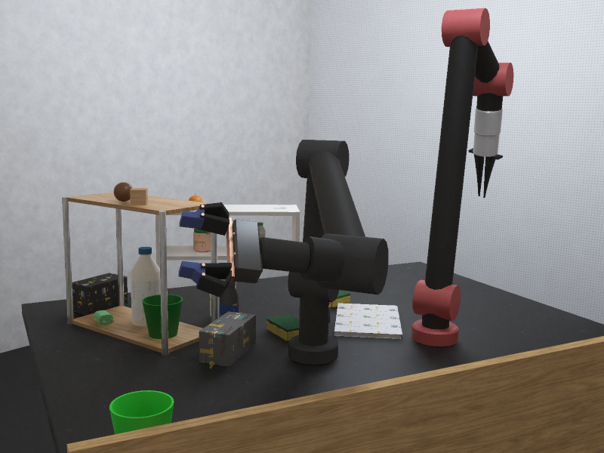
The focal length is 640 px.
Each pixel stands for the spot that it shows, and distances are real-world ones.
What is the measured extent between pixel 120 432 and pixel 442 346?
77.2cm

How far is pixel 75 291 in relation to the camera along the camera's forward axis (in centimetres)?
161.2

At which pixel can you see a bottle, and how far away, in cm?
(143, 284), 148.2 cm

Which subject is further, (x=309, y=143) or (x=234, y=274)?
(x=309, y=143)

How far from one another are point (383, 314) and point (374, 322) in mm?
68

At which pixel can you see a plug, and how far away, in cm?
[103,317], 149.8 cm

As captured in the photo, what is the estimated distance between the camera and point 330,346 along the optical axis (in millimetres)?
1319

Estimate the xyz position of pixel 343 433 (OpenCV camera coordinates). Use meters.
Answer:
(0.059, 0.291, 0.903)

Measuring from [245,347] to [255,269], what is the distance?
1.857 ft

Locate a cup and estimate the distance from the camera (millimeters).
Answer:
(155, 315), 1398 millimeters

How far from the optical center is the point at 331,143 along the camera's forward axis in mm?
1277

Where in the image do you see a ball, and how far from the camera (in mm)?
(122, 192), 1407 mm

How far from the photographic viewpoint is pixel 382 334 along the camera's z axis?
147.4 centimetres

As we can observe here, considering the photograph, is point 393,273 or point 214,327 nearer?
point 214,327

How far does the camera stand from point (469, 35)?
1.397 m

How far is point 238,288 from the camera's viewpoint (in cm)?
187.6

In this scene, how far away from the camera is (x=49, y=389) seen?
117.1 centimetres

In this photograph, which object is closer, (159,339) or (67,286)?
(159,339)

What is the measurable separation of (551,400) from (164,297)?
75.8 cm

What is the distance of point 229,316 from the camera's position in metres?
1.395

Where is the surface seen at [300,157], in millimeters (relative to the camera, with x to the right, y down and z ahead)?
(-4, -138, 1288)
